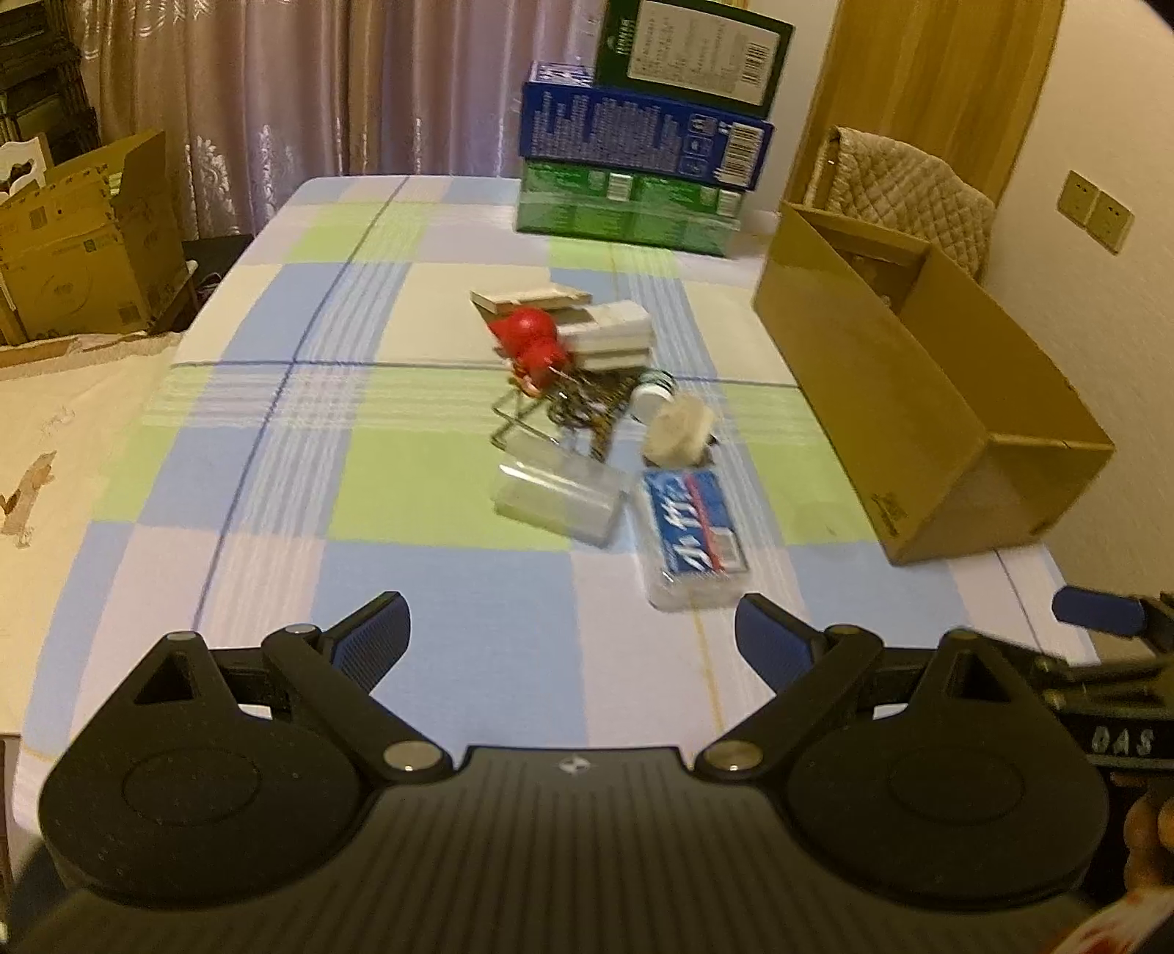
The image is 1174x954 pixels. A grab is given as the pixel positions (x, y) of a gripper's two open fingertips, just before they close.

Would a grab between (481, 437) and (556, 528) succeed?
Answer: No

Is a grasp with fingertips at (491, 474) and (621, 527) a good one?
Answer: Yes

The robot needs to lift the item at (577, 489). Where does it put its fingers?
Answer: [[535, 547], [573, 447]]

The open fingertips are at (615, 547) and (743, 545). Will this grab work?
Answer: Yes

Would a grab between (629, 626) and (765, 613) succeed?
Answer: No

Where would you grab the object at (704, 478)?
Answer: [[617, 576], [753, 567]]

